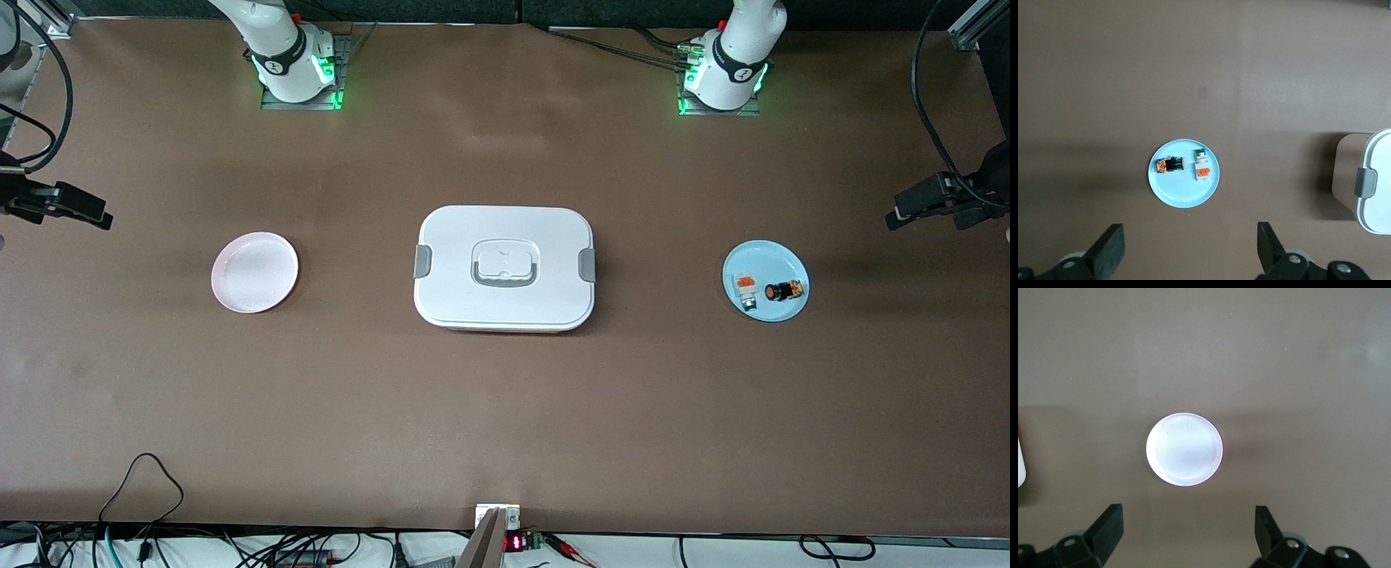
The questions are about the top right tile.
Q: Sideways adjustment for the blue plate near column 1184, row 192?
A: 5.0 centimetres left
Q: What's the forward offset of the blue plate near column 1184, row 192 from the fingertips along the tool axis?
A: approximately 43.3 centimetres
